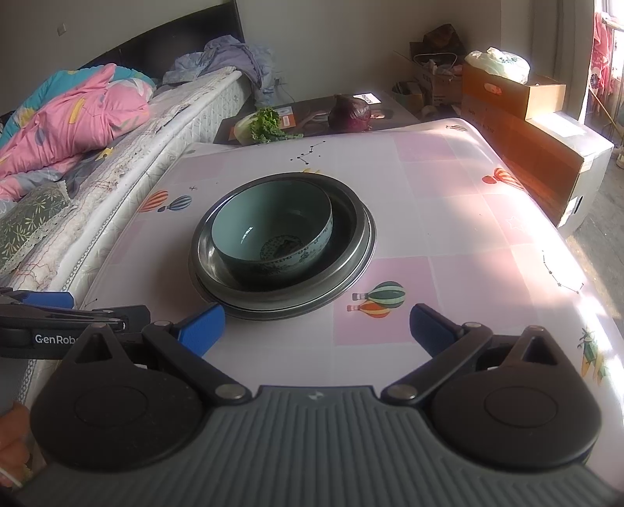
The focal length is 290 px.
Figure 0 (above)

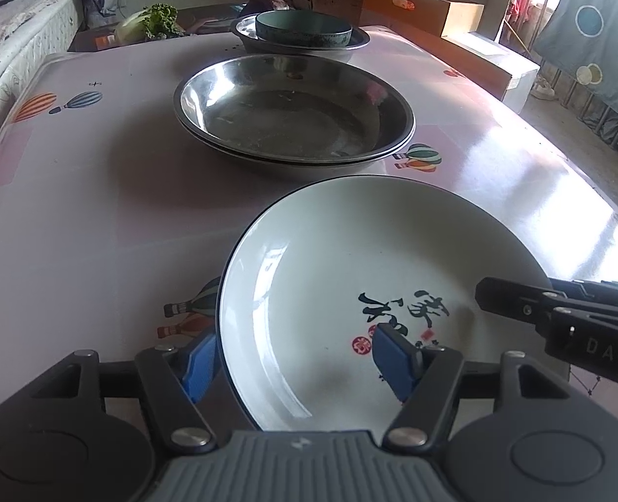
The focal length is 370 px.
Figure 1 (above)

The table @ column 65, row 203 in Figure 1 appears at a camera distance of 22 centimeters.
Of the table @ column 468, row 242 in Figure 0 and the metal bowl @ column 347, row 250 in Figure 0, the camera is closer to the metal bowl.
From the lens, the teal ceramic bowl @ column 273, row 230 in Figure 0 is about 32 centimeters away.
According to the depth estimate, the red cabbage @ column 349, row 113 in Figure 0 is 59 centimeters from the camera.
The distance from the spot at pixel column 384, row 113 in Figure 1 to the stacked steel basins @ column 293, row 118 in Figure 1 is 8 centimeters.
